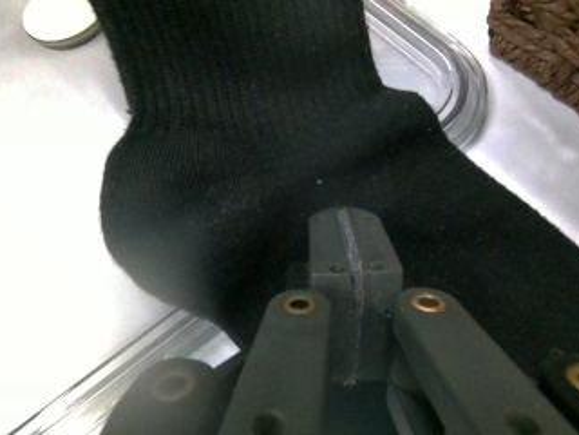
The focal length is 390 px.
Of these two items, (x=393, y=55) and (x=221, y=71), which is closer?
(x=221, y=71)

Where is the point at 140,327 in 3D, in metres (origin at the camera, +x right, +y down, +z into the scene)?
(-0.042, 0.031, 0.114)

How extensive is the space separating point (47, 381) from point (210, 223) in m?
0.066

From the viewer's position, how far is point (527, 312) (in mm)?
84

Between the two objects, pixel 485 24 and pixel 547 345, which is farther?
pixel 485 24

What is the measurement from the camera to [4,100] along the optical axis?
15.7 cm

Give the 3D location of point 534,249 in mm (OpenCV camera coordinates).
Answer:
(59, 8, 91)

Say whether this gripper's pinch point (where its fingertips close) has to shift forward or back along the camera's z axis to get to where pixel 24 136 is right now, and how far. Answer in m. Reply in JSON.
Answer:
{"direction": "forward", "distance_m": 0.037}

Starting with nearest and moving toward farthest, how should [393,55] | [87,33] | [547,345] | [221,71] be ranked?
[547,345] → [221,71] → [393,55] → [87,33]

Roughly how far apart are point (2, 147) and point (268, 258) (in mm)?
118

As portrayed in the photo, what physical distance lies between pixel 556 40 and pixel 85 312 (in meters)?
0.161

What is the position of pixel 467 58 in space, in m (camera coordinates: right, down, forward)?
(0.062, -0.055, 0.134)

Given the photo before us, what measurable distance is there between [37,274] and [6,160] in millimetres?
49

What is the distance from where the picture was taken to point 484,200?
98mm

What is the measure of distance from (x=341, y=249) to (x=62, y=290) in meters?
0.092

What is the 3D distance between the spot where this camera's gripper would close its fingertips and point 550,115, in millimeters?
81

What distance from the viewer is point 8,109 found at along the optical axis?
0.509ft

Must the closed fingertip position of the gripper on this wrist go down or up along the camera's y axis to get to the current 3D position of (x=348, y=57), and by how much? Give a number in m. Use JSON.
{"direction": "up", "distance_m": 0.050}

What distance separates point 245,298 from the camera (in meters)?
0.095

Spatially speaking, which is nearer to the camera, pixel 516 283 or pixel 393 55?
pixel 516 283

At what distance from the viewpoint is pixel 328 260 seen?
0.073 m

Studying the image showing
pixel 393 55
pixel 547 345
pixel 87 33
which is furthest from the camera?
pixel 87 33

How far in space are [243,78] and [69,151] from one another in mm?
78

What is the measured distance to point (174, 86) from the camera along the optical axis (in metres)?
0.102

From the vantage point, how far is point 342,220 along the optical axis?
87 millimetres

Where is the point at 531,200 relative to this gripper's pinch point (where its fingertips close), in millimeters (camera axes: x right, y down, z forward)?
(58, -11, 1)

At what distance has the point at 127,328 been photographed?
11.4cm
